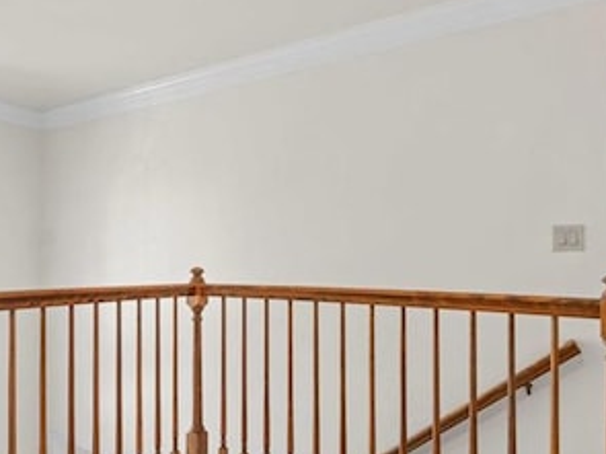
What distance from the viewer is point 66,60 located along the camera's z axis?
356 cm

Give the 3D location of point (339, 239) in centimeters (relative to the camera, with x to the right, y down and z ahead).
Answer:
(19, 8, 328)

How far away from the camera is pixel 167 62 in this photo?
3.68m

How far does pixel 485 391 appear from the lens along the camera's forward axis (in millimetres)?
2764

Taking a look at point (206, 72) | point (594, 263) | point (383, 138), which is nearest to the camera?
point (594, 263)

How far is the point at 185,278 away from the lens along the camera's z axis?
3975 millimetres

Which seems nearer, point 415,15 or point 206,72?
point 415,15

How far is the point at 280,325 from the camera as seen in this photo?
3446mm

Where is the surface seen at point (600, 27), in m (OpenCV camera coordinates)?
(1.28, -0.86, 2.69)

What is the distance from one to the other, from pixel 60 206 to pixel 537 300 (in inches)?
159

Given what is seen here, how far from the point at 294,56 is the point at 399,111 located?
2.56 feet

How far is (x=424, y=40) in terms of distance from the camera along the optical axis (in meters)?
3.09

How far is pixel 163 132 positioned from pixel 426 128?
195 cm

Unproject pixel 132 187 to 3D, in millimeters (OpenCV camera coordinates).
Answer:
(-1325, -295, 4200)

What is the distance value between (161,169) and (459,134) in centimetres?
212

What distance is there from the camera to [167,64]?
12.2 ft

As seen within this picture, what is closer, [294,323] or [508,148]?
[508,148]

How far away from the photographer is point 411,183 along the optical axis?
3079 mm

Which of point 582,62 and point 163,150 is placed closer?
point 582,62

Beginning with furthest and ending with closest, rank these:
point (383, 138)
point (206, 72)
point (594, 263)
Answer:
1. point (206, 72)
2. point (383, 138)
3. point (594, 263)

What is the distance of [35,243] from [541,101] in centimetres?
401

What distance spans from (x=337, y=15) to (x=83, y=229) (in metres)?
2.68

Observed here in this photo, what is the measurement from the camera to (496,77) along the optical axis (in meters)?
2.90
